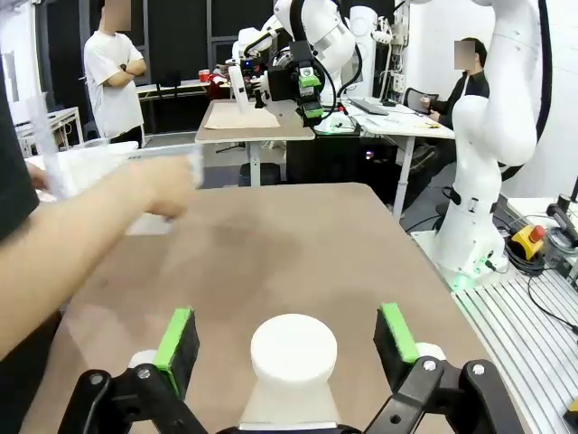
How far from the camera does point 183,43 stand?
355.6cm

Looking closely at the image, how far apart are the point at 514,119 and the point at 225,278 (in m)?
0.574

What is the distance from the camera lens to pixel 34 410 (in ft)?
0.830

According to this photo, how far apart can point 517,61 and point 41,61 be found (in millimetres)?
5374

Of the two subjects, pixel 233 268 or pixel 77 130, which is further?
pixel 77 130

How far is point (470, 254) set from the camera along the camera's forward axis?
0.662 m

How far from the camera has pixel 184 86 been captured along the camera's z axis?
12.390 feet

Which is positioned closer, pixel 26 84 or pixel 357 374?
pixel 357 374

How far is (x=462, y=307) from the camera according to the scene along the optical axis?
1.997 feet

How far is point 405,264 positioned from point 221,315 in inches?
12.18

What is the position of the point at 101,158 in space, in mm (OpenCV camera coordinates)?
(-667, -228, 1023)

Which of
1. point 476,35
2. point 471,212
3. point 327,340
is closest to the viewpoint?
point 327,340

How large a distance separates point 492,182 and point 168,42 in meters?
4.126

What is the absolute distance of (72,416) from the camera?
0.069m

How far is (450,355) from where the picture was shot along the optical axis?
35.8cm

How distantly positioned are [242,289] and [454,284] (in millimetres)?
485

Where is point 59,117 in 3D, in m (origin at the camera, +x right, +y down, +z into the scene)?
(-2.570, -1.171, 2.899)

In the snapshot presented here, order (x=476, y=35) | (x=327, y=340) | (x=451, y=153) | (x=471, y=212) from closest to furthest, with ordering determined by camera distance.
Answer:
(x=327, y=340), (x=471, y=212), (x=451, y=153), (x=476, y=35)

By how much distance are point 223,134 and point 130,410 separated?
5.261 feet

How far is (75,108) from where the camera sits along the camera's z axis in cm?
325.0

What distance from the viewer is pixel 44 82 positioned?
3.538m

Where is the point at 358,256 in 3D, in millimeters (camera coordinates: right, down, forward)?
(120, 57, 545)

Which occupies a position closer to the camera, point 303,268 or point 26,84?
point 303,268
